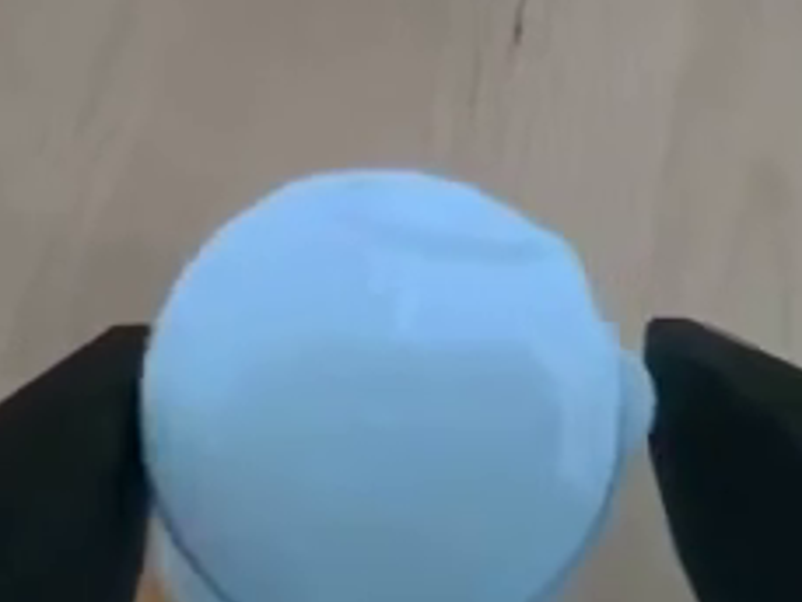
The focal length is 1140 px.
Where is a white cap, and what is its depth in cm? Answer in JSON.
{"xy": [393, 386], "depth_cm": 8.8}
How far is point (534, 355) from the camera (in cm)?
8.9
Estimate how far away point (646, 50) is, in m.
0.182
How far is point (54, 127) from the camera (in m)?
0.185
